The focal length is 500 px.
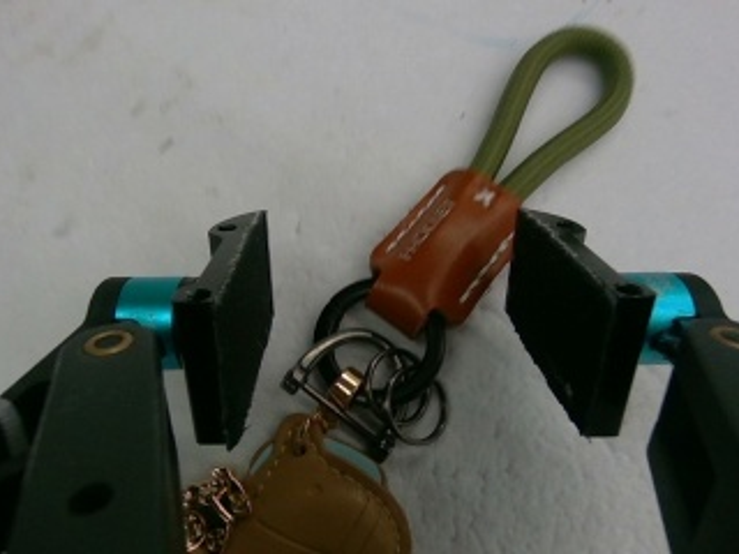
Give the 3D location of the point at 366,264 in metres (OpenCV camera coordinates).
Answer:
(-0.001, -0.003, 0.116)

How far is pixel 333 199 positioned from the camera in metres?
0.122

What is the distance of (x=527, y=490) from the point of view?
0.099 meters

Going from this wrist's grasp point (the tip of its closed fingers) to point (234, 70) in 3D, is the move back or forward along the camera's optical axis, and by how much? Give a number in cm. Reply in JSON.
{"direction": "forward", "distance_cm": 2.3}

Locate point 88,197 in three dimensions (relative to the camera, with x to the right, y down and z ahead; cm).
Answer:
(-6.8, -1.9, 11.9)

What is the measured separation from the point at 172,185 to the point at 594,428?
0.104 m

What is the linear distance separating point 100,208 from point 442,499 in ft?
0.330

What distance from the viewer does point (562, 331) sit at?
0.257 feet

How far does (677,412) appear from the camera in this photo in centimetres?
6.6

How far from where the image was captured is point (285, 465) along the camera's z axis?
0.090m

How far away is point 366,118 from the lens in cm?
13.2

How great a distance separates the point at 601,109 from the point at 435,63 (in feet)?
0.149

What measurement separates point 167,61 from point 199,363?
0.104 meters

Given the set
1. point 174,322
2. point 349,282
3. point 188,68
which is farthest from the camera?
point 188,68

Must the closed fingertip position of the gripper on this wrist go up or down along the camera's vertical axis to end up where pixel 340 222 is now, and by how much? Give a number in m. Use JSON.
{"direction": "up", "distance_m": 0.019}

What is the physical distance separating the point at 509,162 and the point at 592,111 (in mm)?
25

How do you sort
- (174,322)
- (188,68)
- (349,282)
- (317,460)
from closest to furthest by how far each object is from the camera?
(174,322) < (317,460) < (349,282) < (188,68)

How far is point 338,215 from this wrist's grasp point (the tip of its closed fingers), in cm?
2.5

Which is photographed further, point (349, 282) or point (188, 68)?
point (188, 68)

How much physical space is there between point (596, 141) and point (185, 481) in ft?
0.414

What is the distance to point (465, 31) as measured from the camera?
0.146 metres

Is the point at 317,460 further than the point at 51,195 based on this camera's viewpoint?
No

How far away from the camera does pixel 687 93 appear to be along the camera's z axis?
141 millimetres

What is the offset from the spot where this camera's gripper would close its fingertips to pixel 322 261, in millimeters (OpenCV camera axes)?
(-15, -10, 3)

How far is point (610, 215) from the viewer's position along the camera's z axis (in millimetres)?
124

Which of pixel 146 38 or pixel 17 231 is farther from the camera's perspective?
pixel 146 38

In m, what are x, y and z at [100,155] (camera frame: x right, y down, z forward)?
(-0.068, -0.031, 0.123)
